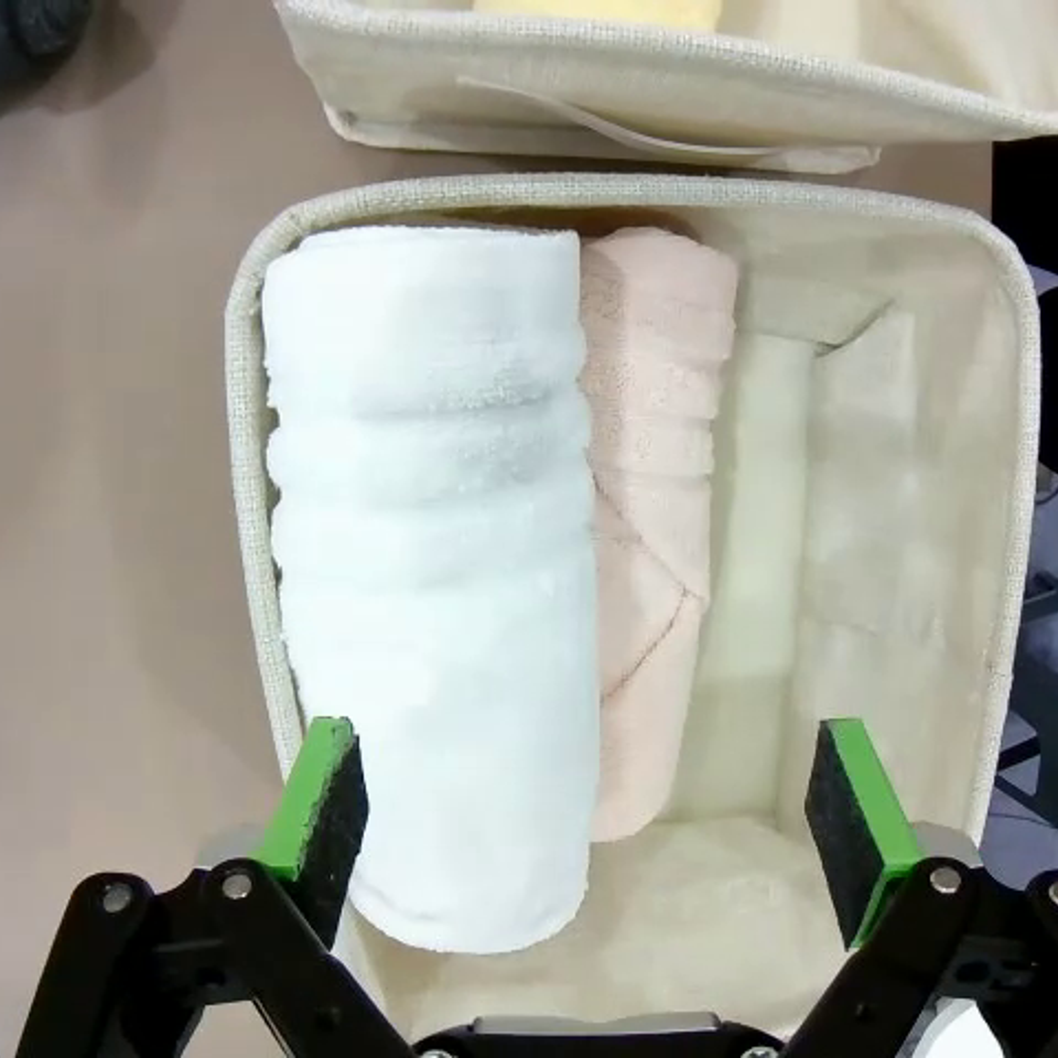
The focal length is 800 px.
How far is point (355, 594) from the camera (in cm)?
17.5
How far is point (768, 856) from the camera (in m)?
0.332
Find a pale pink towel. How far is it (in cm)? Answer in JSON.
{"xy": [655, 292], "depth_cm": 21.3}
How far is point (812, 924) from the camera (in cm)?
29.3
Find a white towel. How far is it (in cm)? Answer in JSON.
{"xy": [426, 347], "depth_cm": 15.7}
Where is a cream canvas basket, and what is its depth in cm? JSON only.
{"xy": [704, 915], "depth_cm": 30.2}
